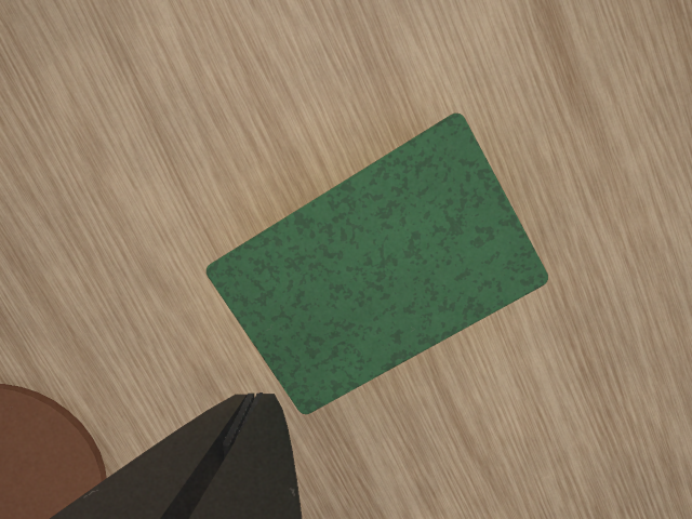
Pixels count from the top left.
Is the tool tip closer to the sponge or the coaster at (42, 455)?
Answer:
Nearer: the sponge
in my own camera frame should I move up or down so I'm pointing straight at point (168, 248)
Answer:
Camera frame says up.
Point (161, 269) - up or down from the gripper's centerline in the wrist image?
Answer:
Move up in the image.
Determine if the end effector, advanced 6.1 cm along its pointing direction, would still be short of point (168, 248).
Answer:
no
How far ahead of the fingertips, along the gripper's axis, is point (623, 358)?
Answer:
Around 4.3 cm to go.
Where does point (168, 248) sit, left or right, with respect to the gripper?
Answer:
Confirmed: left.
